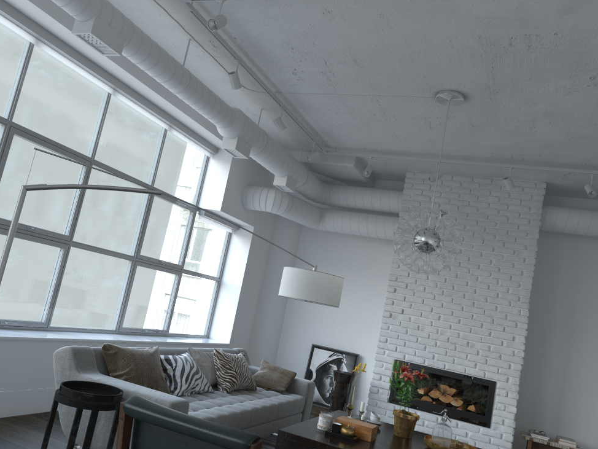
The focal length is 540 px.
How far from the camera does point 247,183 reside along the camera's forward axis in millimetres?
7043

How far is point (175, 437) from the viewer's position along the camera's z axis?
2.28m

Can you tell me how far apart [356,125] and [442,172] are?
1631 mm

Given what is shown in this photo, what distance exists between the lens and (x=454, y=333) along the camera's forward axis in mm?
6427

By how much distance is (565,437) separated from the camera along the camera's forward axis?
240 inches

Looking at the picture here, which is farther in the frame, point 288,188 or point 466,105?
point 288,188

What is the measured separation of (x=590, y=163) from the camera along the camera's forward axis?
556cm

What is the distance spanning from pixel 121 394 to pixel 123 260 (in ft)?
71.2

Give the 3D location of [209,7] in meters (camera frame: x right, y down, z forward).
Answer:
(-0.66, -1.60, 4.00)

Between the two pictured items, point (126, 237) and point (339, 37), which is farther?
point (126, 237)

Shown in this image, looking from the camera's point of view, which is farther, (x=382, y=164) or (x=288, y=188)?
(x=382, y=164)

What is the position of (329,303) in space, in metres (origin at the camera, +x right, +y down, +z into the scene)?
(0.20, 0.52, 3.62)

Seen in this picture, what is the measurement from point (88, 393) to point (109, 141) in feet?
70.3

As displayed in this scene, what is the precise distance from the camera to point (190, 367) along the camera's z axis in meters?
4.30

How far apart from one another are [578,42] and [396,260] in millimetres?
3766

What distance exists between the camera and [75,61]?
4.56m

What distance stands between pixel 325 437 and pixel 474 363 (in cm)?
322

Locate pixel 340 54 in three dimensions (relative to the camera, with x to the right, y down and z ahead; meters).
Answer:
(0.33, -1.35, 4.31)

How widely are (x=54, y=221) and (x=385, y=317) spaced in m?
17.1

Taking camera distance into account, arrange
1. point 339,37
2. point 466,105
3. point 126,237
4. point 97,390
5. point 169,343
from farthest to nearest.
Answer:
1. point 126,237
2. point 169,343
3. point 466,105
4. point 339,37
5. point 97,390

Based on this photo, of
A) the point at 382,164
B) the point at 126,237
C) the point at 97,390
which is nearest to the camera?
the point at 97,390

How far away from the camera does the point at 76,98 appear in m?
21.2

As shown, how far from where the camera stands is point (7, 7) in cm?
392
